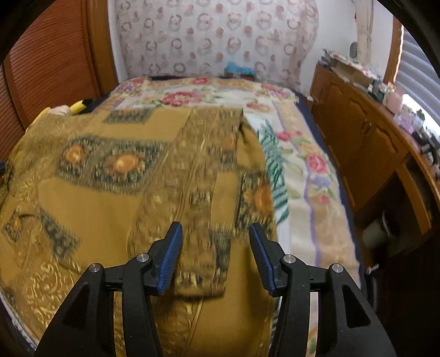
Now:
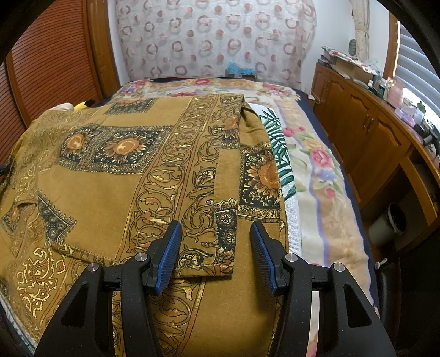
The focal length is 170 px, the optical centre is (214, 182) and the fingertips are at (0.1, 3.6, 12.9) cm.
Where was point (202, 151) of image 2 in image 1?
[200, 172]
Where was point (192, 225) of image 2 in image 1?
[190, 246]
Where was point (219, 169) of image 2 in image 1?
[216, 193]
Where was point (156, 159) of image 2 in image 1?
[155, 179]
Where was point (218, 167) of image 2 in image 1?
[215, 190]
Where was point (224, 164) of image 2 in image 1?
[221, 187]
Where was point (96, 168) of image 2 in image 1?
[96, 185]
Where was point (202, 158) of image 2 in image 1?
[200, 180]
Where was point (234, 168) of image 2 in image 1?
[231, 192]
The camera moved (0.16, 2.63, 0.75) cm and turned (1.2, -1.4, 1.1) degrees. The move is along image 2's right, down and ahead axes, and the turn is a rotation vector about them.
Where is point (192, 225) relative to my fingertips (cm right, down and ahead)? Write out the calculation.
Match in image 1: (190, 246)
Lens distortion: too large to triangulate
Depth ≈ 11.7 cm
Right of the camera ≈ -1.6 cm
Down from the camera ≈ 3.1 cm
Offset = (right, down, depth) − fingertips = (-1.6, 3.1, 11.7) − (0.1, 3.6, 12.9) = (-1.7, -0.5, -1.2) cm
If I closed now, would that point be between the fingertips? yes
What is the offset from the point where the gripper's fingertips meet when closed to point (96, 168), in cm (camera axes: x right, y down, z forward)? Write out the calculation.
Match in image 1: (96, 185)
Lens distortion: too large to triangulate
Depth ≈ 16.1 cm
Right of the camera ≈ -13.7 cm
Down from the camera ≈ -1.6 cm
Offset = (right, down, depth) − fingertips = (-13.7, -1.6, 16.1) − (0.1, 3.6, 12.9) = (-13.8, -5.2, 3.2) cm
If I closed now, would that point be between the fingertips? no
